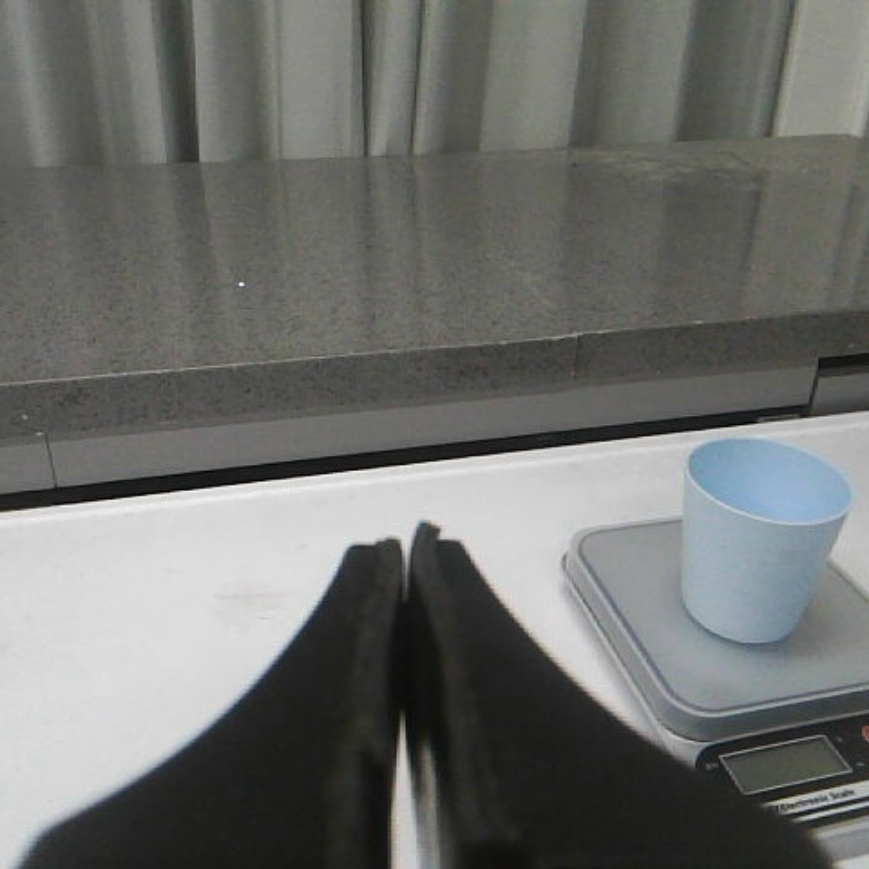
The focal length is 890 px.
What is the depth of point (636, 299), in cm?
70.9
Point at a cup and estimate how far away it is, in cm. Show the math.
Pixel: (766, 502)
Edge pixels: (761, 640), (769, 440)
Apparent size = √((769 - 761)² + (640 - 440)²) = 200 px
True size ≈ 10.0 cm
Distance = focal length · true size / apparent size = 890 · 10.0 / 200 = 44.5 cm
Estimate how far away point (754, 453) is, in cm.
45.6
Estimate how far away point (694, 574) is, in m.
0.449
